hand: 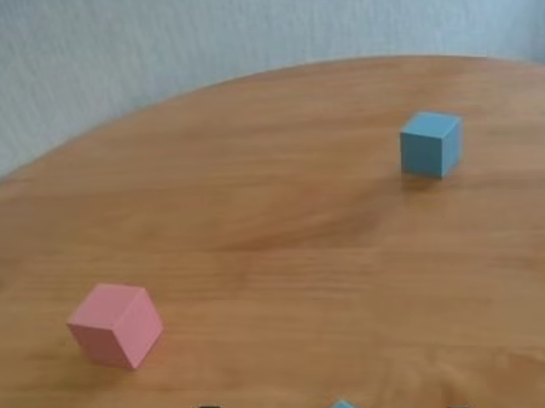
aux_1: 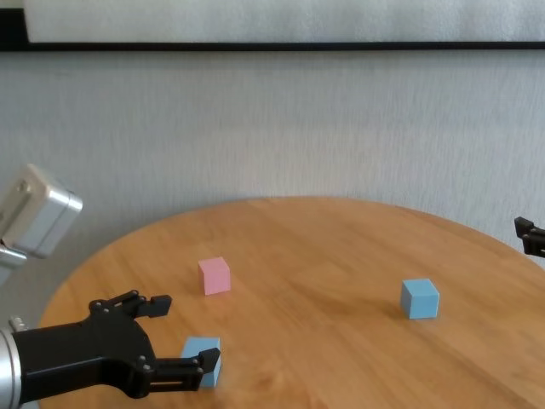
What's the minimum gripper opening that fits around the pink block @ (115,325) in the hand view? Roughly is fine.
The true width of the pink block @ (115,325) in the hand view is 4 centimetres.

